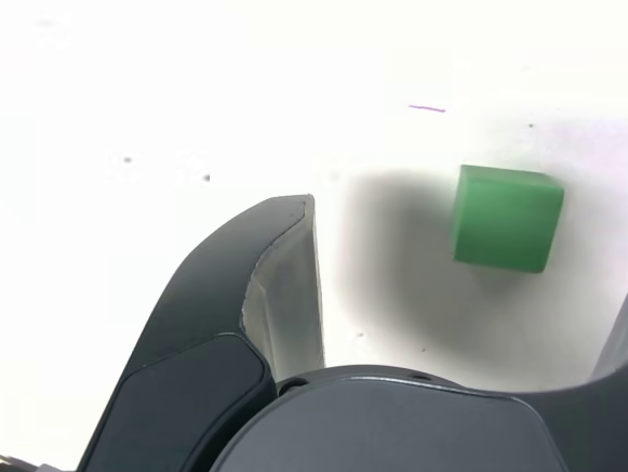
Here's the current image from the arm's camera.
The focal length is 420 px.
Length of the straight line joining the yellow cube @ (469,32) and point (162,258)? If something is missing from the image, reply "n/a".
n/a

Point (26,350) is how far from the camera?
14.3 inches

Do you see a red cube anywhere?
no

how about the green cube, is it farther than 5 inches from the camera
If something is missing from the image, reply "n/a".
yes

